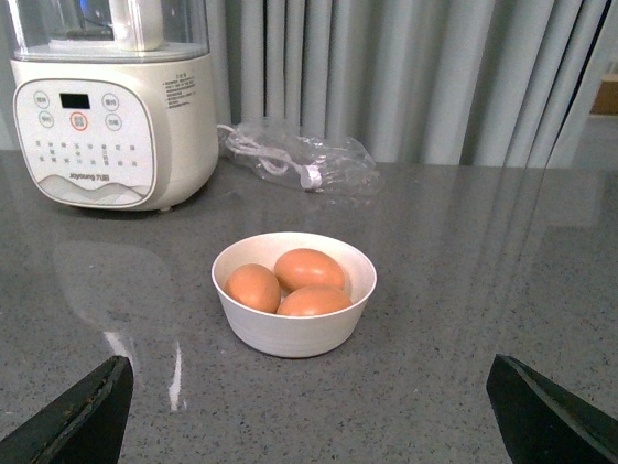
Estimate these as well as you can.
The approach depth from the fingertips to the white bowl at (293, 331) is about 14.9 cm.
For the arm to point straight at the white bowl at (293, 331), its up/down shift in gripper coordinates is 10.6 cm down.
